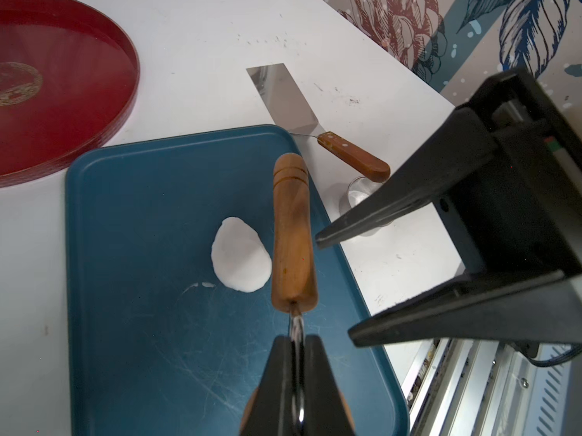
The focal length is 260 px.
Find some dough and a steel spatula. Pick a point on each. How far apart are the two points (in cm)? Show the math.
Dough: at (241, 259), depth ≈ 27.8 cm
Steel spatula: at (286, 99), depth ≈ 43.1 cm
Gap in the image plane ≈ 21.6 cm
Depth gap = 43.1 - 27.8 = 15.3 cm
Straight-line distance = sqrt(gap in the image plane^2 + depth gap^2) = sqrt(21.6^2 + 15.3^2) = 26.5 cm
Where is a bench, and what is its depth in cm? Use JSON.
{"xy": [196, 31], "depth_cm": 45.2}
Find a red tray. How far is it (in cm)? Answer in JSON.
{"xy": [129, 92], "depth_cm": 35.8}
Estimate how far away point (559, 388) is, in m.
0.32
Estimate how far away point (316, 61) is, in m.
0.49
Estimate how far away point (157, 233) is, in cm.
28.4
